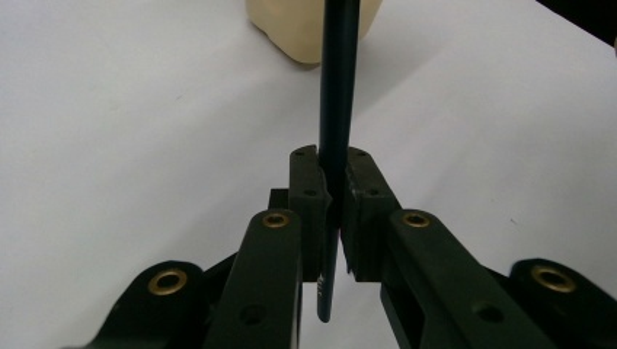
Q1. Length of the straight line joining the cream container at (313,29) and the spot at pixel (172,154)?
A1. 4.8 in

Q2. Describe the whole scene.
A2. A black robotic gripper with brass-coloured rings at its joints grips a thin, dark stick-like object over a plain white surface. A cream-coloured object with rounded corners is partly visible behind it at the top, and a dark shape shows in the top right corner.

Q3. Would the spot at pixel (22,301) be more than 2.3 in from the camera in this shot?
A3. Yes

Q4. Which is further into the scene, the cream container at (313,29) or the thin dark blue stick at (338,87)?
A4. The cream container

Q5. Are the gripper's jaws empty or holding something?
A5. Holding something

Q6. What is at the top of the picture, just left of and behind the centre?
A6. A cream-coloured object with rounded corners, partly cut off

